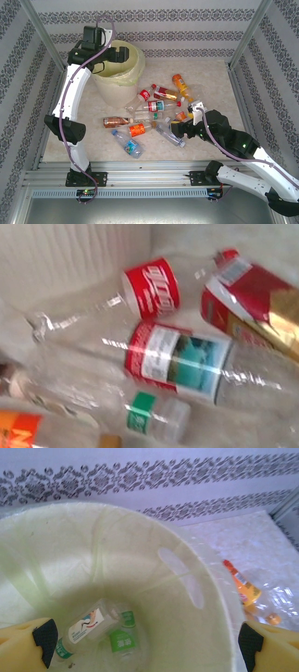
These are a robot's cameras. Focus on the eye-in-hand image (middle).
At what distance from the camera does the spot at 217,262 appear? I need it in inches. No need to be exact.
20 in

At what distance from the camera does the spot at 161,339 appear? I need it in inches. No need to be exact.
16 in

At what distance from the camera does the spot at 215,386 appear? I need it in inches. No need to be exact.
15 in

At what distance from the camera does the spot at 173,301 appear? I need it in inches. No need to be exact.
19 in

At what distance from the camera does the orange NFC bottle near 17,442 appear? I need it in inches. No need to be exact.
14 in

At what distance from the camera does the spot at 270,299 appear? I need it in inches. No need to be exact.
17 in

